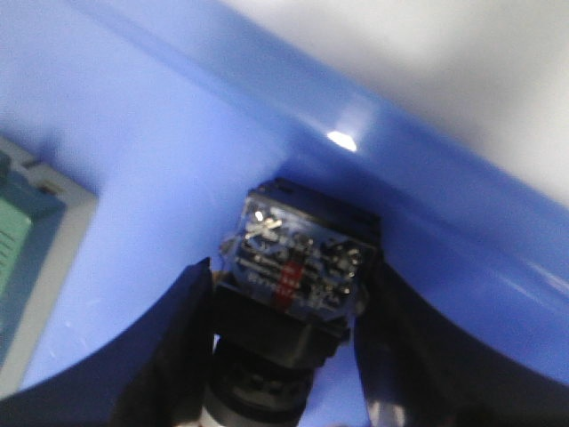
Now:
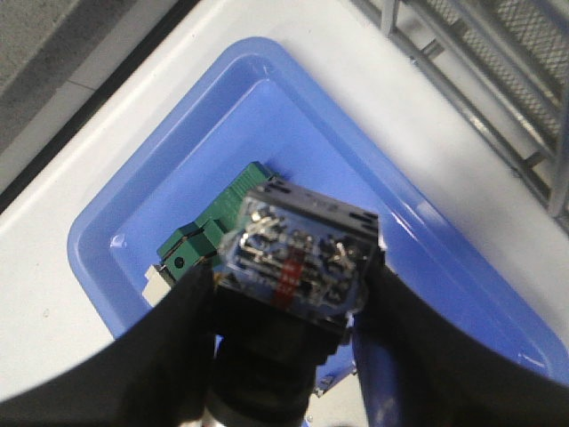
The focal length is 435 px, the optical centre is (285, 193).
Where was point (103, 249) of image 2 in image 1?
out of view
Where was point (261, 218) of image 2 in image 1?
moved
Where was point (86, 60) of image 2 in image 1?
out of view
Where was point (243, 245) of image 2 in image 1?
moved
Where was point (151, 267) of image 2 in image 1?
out of view
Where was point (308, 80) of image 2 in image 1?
out of view
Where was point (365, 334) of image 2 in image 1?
on the gripper
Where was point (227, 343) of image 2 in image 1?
on the gripper
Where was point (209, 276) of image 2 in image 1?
on the gripper
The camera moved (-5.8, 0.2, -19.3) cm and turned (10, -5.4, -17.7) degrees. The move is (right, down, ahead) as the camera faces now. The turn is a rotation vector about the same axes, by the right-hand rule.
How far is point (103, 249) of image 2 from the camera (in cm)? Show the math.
Match in image 1: out of view, so can't triangulate
Depth ≈ 38.7 cm
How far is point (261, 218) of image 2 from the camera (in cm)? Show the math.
Match in image 1: it moved, so can't triangulate
Depth ≈ 10.7 cm
